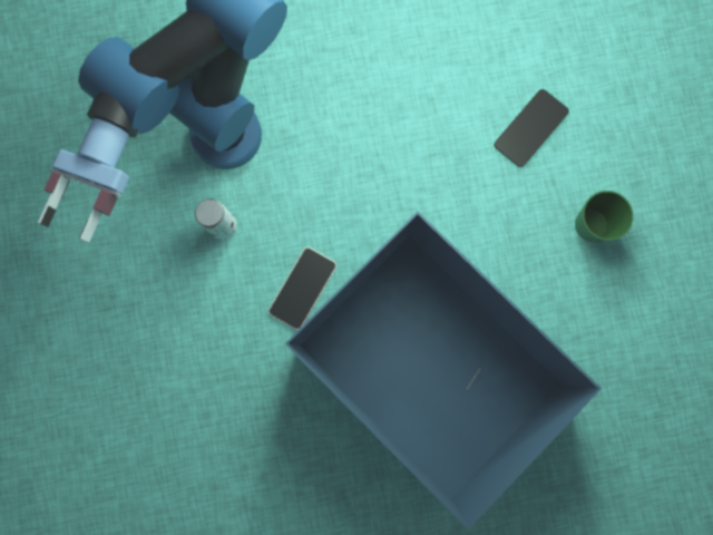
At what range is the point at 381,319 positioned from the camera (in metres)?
1.369

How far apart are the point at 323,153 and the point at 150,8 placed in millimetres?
455

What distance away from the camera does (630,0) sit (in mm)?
1444

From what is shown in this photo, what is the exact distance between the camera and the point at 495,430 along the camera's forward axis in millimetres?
1342

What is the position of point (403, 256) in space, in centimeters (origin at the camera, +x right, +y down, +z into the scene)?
(9.0, -2.0, 138.3)

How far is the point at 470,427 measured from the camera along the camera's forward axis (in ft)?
4.405

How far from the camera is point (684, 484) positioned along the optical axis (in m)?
1.329

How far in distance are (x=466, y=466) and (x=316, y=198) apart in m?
0.571

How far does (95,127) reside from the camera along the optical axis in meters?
1.106

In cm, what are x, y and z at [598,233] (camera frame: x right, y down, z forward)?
(45.9, -6.4, 138.4)

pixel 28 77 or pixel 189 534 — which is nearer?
pixel 189 534

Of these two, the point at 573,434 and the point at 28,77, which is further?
the point at 28,77

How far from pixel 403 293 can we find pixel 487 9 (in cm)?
58.9

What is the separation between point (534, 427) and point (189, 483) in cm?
62.8

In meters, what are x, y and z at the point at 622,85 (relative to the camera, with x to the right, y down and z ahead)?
(0.518, -0.355, 1.423)

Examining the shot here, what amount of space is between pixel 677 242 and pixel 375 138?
23.89 inches

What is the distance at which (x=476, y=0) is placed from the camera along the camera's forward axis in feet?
4.749

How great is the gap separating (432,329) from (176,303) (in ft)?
1.591

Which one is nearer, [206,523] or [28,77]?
[206,523]

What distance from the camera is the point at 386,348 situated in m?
1.362

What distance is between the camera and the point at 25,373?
1.366m
